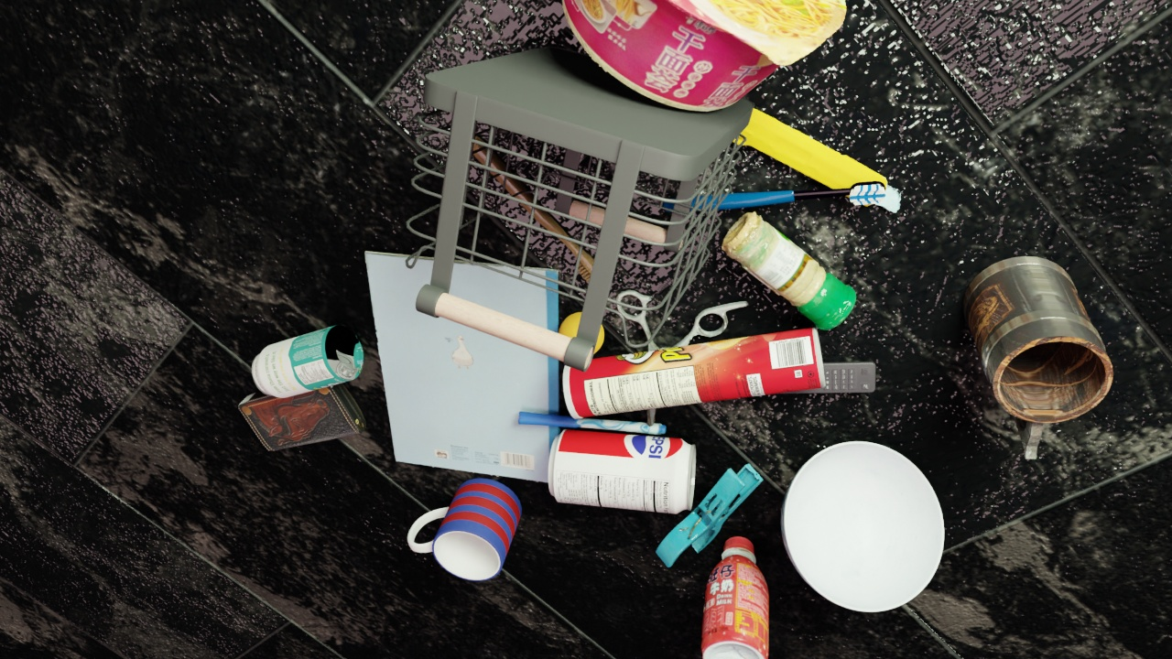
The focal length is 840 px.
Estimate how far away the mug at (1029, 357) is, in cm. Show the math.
Opposite edges: (996, 263), (1074, 419)
Physical size ≈ 13.0 cm
Size in pixels = √((1074 - 996)² + (419 - 263)²) = 174 px
Distance = focal length · physical size / size in pixels = 840 · 13.0 / 174 = 62.8 cm
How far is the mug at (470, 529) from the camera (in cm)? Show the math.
Opposite edges: (498, 481), (445, 569)
Physical size ≈ 10.9 cm
Size in pixels = √((498 - 445)² + (569 - 481)²) = 103 px
Distance = focal length · physical size / size in pixels = 840 · 10.9 / 103 = 88.9 cm
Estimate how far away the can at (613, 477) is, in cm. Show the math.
Opposite edges: (548, 465), (695, 477)
Physical size ≈ 14.0 cm
Size in pixels = √((695 - 548)² + (477 - 465)²) = 147 px
Distance = focal length · physical size / size in pixels = 840 · 14.0 / 147 = 80.0 cm
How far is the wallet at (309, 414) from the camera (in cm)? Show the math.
Opposite edges: (249, 426), (357, 404)
Physical size ≈ 11.6 cm
Size in pixels = √((357 - 249)² + (426 - 404)²) = 110 px
Distance = focal length · physical size / size in pixels = 840 · 11.6 / 110 = 88.6 cm
